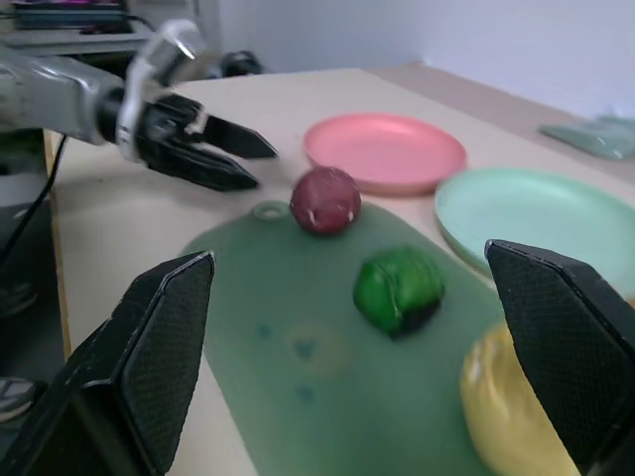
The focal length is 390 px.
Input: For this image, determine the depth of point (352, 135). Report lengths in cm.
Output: about 53.0 centimetres
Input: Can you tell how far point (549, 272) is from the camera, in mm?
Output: about 74 millimetres
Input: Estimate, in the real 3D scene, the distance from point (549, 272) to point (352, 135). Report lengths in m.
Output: about 0.478 metres
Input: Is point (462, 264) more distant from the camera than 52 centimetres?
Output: no
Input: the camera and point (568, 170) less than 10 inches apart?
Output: no
